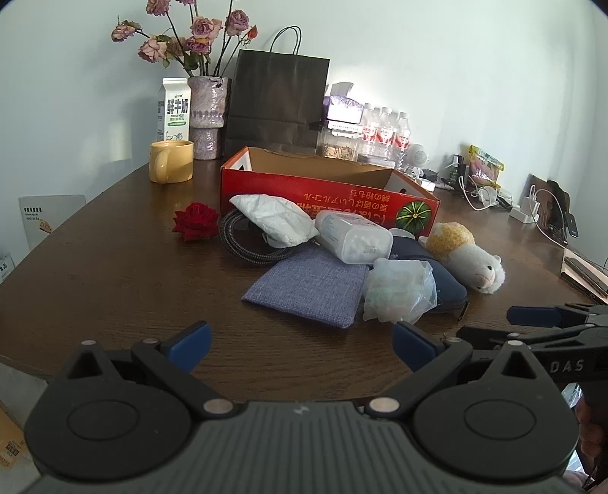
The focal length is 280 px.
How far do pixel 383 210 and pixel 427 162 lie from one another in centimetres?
68.3

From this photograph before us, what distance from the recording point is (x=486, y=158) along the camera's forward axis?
0.910 metres

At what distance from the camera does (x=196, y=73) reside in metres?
0.632

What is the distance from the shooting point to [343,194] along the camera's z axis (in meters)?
0.387

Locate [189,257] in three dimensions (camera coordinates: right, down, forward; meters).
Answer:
(-0.125, 0.004, 0.296)

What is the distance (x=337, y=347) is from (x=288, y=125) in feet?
2.186

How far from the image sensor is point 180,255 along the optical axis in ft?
0.969

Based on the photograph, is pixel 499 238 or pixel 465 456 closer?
pixel 465 456

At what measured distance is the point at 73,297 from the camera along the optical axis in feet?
0.663

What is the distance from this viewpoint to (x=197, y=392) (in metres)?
0.064

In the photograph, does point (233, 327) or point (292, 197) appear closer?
point (233, 327)

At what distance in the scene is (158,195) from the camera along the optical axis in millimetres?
450

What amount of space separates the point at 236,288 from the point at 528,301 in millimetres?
395

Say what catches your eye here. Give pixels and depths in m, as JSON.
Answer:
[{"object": "yellow mug", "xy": [171, 162], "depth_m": 0.491}, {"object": "grey-blue cloth pouch", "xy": [308, 285], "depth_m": 0.259}, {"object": "red rose", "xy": [196, 226], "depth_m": 0.315}, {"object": "milk carton", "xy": [174, 110], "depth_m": 0.602}, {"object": "black paper bag", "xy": [277, 103], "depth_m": 0.693}]

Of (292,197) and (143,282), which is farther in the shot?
(292,197)

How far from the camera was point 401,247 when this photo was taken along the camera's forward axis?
0.322 metres

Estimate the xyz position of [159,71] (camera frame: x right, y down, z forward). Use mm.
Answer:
(-449, -572, 671)

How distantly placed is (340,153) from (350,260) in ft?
1.838
